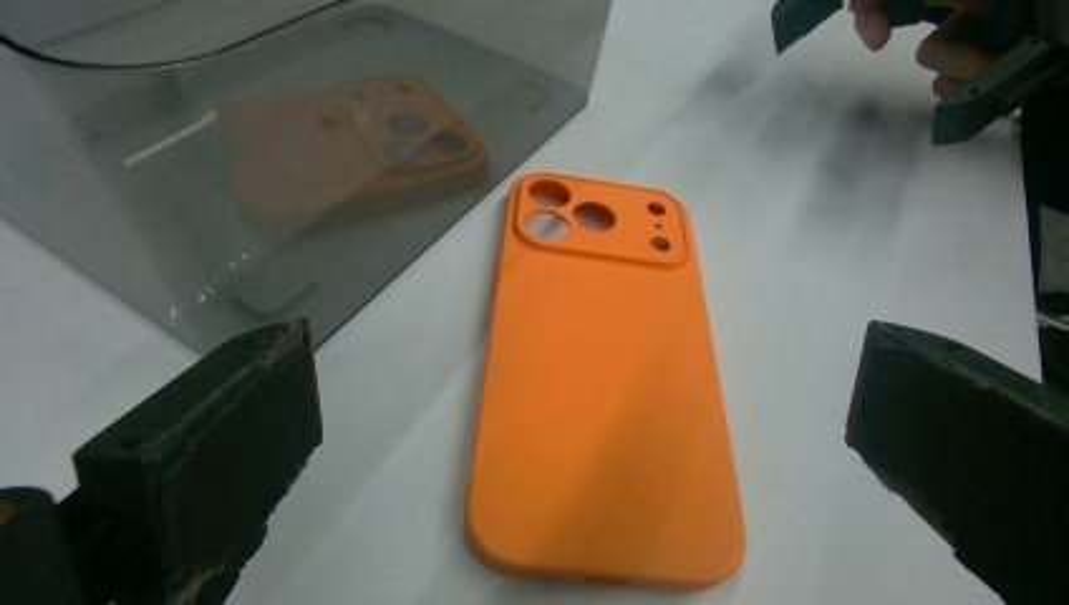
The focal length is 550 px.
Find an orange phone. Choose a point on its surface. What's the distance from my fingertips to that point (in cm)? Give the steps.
Where the fingertips would meet: pixel (581, 339), depth: about 11.4 cm
Orange phone: pixel (603, 487), depth: about 14.7 cm
Forward = object depth - fingertip depth = 14.7 - 11.4 = 3.3 cm
Right of the fingertips: about 0.9 cm
Down from the fingertips: about 4.2 cm
Total distance = sqrt(forward^2 + right^2 + down^2) = sqrt(3.3^2 + 0.9^2 + 4.2^2) = 5.4 cm
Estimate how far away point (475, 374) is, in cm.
17.6
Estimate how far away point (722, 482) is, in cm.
15.2
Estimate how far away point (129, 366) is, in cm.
16.1
